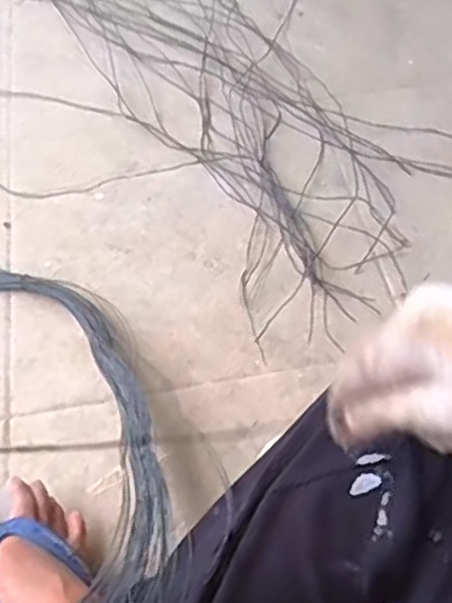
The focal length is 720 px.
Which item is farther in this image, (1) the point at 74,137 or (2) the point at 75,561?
(1) the point at 74,137

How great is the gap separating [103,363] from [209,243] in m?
0.196

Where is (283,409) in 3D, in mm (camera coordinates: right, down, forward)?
(54, 101, 670)

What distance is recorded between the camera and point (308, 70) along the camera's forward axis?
0.926m

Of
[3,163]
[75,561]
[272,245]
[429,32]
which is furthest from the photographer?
[429,32]

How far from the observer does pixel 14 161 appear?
0.873 metres

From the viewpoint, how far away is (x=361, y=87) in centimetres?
89.2

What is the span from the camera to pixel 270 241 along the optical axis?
77.7 cm

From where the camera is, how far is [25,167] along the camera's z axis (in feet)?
2.842

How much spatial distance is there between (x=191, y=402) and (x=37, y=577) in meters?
0.225

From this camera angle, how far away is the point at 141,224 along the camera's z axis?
31.80 inches

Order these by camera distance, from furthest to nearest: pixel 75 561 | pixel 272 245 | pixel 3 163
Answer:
pixel 3 163 → pixel 272 245 → pixel 75 561

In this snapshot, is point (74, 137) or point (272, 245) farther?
point (74, 137)

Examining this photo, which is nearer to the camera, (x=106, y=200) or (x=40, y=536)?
(x=40, y=536)

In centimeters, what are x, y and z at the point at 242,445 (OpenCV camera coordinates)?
(1.5, 13.1, 65.4)

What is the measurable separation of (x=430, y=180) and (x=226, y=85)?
0.929 ft

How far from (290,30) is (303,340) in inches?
20.07

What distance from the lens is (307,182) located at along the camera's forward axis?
32.37 inches

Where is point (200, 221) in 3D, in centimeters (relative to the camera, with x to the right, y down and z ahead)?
(-2.9, -9.1, 80.9)

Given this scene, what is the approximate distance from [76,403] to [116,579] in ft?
0.663

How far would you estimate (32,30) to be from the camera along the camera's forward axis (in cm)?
99.0

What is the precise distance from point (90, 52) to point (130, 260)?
34.8 cm

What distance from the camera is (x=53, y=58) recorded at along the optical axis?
3.160 ft
